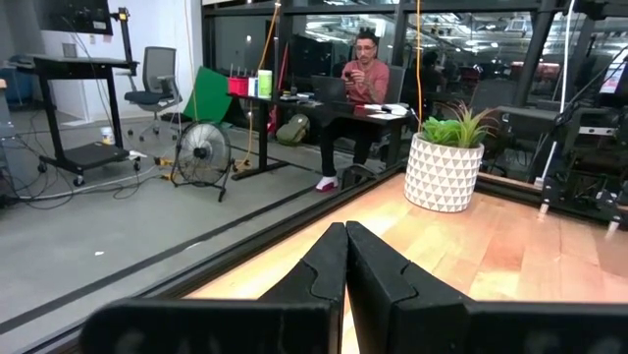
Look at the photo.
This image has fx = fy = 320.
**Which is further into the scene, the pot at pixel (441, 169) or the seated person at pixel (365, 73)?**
the seated person

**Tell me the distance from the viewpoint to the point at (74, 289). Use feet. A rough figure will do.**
5 feet

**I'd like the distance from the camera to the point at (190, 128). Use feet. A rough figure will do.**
8 feet

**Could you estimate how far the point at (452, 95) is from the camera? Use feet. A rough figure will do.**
10 feet

